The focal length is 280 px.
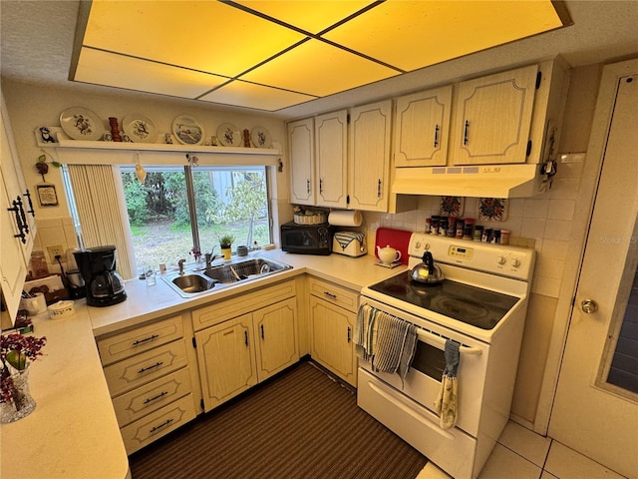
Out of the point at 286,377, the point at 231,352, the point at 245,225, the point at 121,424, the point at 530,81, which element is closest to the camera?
the point at 530,81

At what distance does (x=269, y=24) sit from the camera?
953 mm

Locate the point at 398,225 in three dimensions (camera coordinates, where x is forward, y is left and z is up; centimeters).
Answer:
(230, -64, 12)

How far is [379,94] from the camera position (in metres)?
1.83

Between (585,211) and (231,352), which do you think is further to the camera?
(231,352)

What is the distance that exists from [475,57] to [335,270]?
4.87ft

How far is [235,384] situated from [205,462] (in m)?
0.46

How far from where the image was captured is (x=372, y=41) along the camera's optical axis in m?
1.09

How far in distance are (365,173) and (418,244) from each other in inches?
25.6

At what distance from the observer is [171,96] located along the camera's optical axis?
1.81 meters

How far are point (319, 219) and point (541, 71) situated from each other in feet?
5.86

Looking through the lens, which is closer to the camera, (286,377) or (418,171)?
(418,171)

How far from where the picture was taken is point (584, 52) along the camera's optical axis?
1.24 m

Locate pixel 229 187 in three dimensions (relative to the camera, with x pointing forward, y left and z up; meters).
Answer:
(2.58, 0.81, 0.48)

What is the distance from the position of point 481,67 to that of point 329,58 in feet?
2.51

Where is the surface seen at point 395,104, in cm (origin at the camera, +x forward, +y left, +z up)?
(187, -50, 89)

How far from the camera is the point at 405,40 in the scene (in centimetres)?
108

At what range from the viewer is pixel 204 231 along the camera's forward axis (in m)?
2.48

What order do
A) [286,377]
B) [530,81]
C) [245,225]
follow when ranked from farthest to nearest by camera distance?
1. [245,225]
2. [286,377]
3. [530,81]

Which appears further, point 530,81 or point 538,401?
point 538,401

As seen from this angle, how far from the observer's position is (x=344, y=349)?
2109 millimetres

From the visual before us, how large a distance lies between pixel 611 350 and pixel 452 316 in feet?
2.96

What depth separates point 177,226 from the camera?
2332 mm
